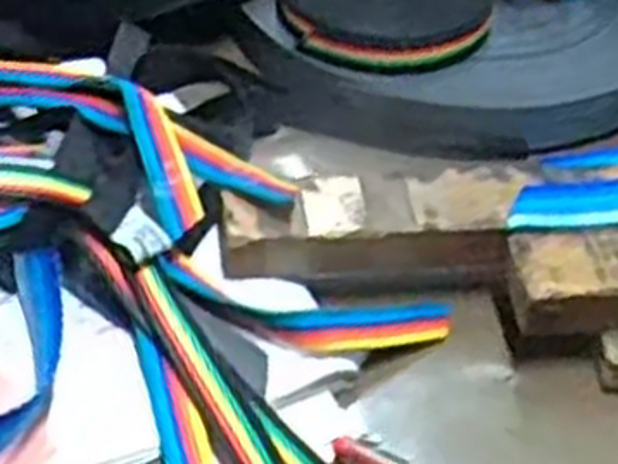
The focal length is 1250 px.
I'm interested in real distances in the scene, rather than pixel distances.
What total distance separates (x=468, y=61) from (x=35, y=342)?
26.8 cm

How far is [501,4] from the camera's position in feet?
2.153

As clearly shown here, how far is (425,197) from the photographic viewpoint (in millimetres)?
533

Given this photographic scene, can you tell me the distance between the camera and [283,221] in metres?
0.517

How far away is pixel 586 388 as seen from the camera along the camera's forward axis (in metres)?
0.511

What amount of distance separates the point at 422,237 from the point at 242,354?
89 mm

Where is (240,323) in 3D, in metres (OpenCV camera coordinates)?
(-0.027, 0.036, 0.501)

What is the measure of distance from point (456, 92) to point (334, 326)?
159mm

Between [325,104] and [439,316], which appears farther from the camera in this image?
[325,104]

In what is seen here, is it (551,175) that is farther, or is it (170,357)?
(551,175)

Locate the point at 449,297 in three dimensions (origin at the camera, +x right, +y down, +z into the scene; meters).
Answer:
(0.059, 0.027, 0.529)

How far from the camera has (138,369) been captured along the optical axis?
49.0 cm

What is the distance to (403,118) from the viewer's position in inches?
24.49

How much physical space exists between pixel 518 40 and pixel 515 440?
0.235 meters

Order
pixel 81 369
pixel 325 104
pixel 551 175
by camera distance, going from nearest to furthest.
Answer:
pixel 81 369 < pixel 551 175 < pixel 325 104

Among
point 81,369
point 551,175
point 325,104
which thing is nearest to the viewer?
point 81,369

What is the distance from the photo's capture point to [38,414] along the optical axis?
0.472 metres

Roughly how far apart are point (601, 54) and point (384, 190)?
17.8cm

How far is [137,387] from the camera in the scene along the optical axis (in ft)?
1.590

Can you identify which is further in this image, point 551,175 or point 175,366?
point 551,175

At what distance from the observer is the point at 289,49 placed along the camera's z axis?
0.638 metres

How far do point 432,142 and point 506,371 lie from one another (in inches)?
5.72

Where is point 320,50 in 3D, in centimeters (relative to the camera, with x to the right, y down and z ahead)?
(0.6, -9.2, 62.8)
